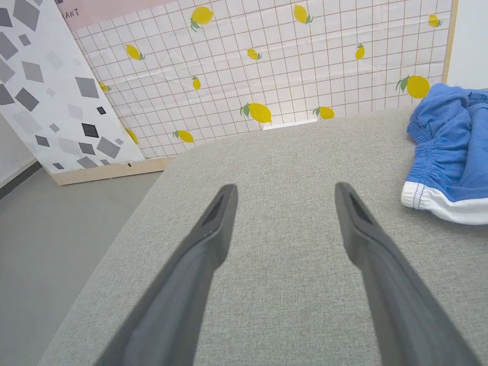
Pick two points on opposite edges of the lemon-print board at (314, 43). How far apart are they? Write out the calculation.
Actual size ≈ 125.8 cm
Opposite edges: (102, 89), (450, 15)
Apparent size = √((450 − 102)² + (89 − 15)²) = 356 px
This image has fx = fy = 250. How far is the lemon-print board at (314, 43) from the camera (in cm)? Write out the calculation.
Distance from the camera = focal length × actual size / apparent size = 250 × 125.8 / 356 = 88.3 cm
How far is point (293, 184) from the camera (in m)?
0.320
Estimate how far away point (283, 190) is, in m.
0.315
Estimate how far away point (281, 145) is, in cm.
41.2
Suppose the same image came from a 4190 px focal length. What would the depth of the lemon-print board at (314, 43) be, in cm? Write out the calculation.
Distance from the camera = focal length × actual size / apparent size = 4190 × 125.8 / 356 = 1480.6 cm
